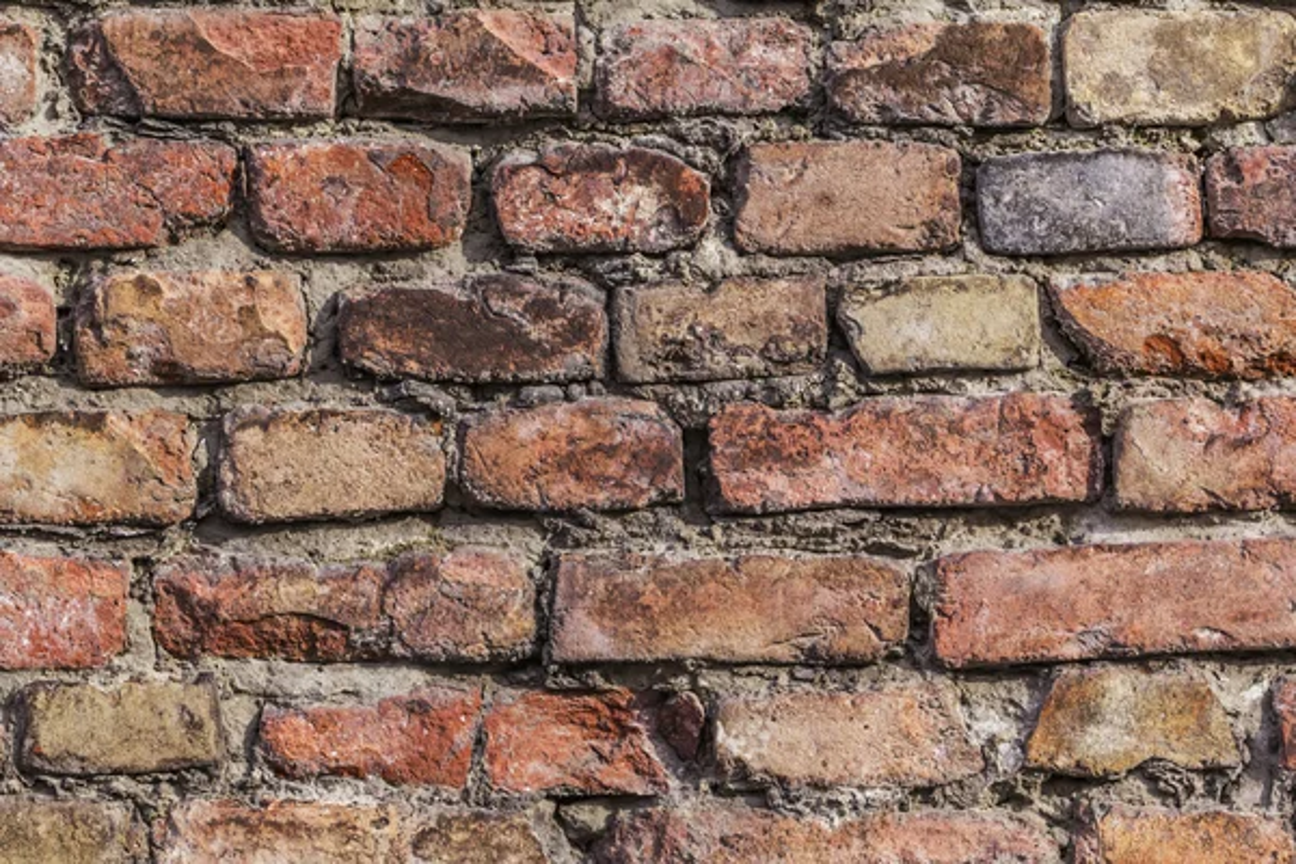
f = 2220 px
Estimate depth: the brick at 906,454. (Unit: metres) 1.38 meters
Report the longest visible dimension of the brick at 906,454. (Unit: metres) 0.24 meters
